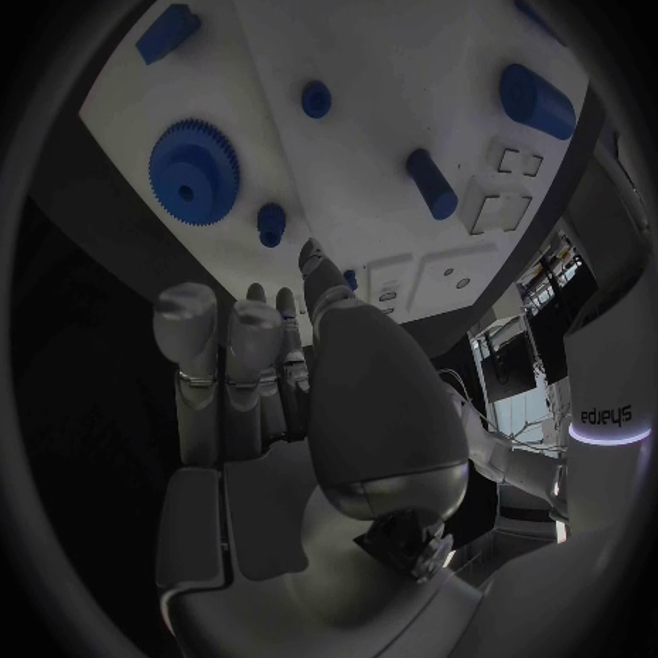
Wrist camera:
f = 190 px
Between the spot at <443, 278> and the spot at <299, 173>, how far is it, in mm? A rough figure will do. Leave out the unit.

210

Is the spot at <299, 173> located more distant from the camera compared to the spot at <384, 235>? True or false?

false

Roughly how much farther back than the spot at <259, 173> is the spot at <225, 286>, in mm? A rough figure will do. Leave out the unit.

86

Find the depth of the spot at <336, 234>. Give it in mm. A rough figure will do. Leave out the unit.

161

